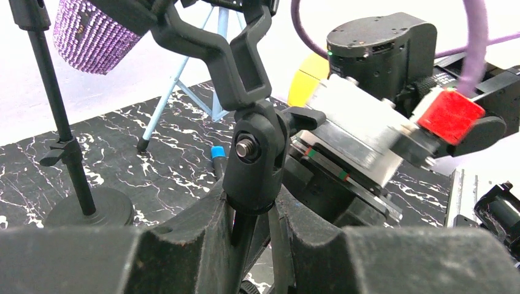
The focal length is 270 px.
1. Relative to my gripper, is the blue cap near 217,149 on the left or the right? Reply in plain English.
I'm going with left.
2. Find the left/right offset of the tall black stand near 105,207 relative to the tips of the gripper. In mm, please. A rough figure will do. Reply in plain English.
Looks like 216 millimeters to the left.
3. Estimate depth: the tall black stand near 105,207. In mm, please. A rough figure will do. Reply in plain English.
Its depth is about 385 millimeters.
